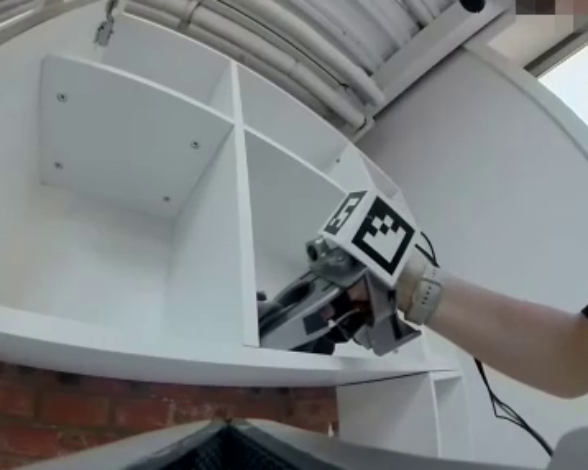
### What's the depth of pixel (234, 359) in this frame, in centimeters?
16 centimeters.

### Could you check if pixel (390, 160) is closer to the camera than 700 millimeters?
No.

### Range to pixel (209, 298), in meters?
0.24 meters.

